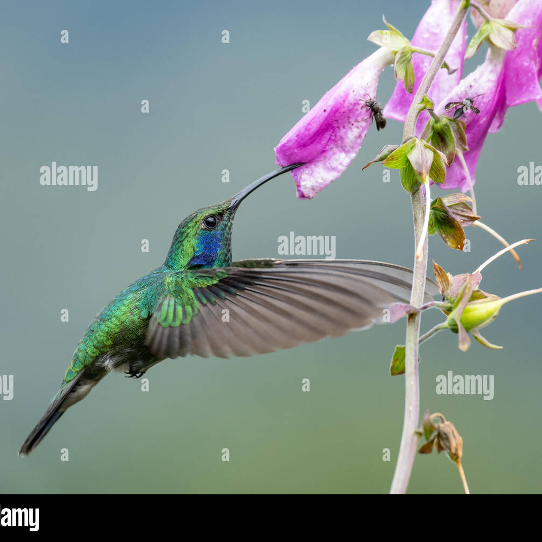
Q1. Distance of the green hummingbird at column 222, row 305 from the lens (centimetres)?
A1. 29.1 centimetres

Q2. The green hummingbird at column 222, row 305 from the flower petal at column 332, row 128, distance (centimetres)?
A2. 6.7 centimetres

Q3. Between the flower petal at column 332, row 128 and pixel column 431, row 439, which is nearer the lens?
A3. pixel column 431, row 439

Q4. Could you check which is nearer to the camera, pixel column 186, row 288 or pixel column 357, row 303?
A4. pixel column 357, row 303

Q5. From this vantage point, how far off is pixel column 450, row 294 (centimetres)?
A5. 22.4 centimetres

Q6. Taking depth into account, what's the distance between pixel column 186, row 288 and pixel column 357, row 303 (centimetres)?
A6. 6.7 centimetres

